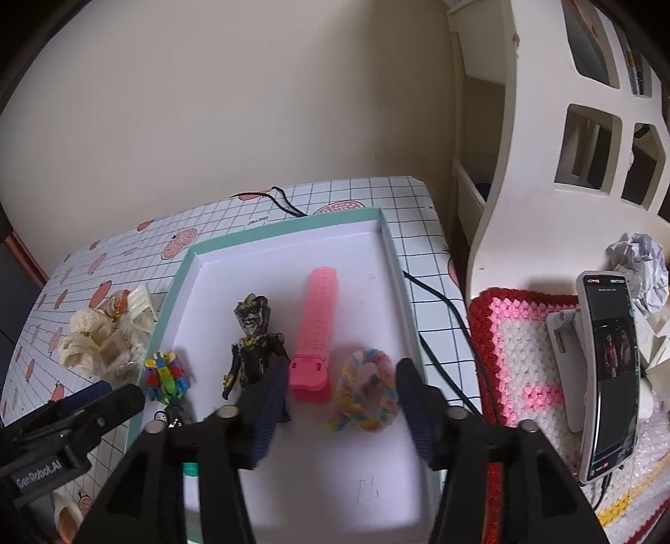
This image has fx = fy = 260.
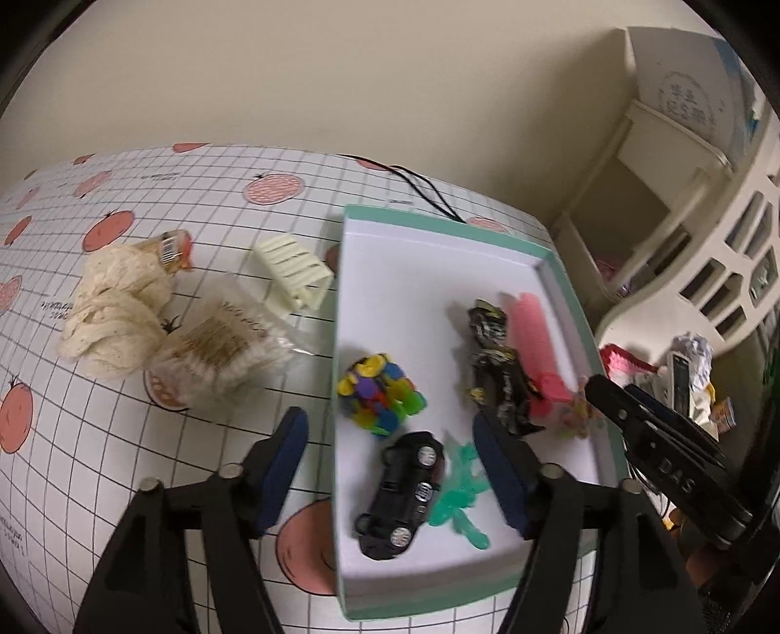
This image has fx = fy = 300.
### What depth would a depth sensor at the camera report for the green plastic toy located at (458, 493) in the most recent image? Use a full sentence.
Measured from the camera, the green plastic toy located at (458, 493) in the most recent image is 15.7 centimeters away.

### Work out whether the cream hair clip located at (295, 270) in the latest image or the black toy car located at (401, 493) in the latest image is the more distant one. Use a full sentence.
Between the cream hair clip located at (295, 270) in the latest image and the black toy car located at (401, 493) in the latest image, the one lying at greater depth is the cream hair clip.

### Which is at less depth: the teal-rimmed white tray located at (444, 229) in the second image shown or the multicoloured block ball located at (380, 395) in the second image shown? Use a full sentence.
Comparing how far the teal-rimmed white tray located at (444, 229) in the second image shown and the multicoloured block ball located at (380, 395) in the second image shown are from the camera, the nearer is the multicoloured block ball.

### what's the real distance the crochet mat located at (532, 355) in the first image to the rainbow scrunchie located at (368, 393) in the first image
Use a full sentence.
The distance separating the crochet mat located at (532, 355) in the first image and the rainbow scrunchie located at (368, 393) in the first image is roughly 14.9 centimeters.

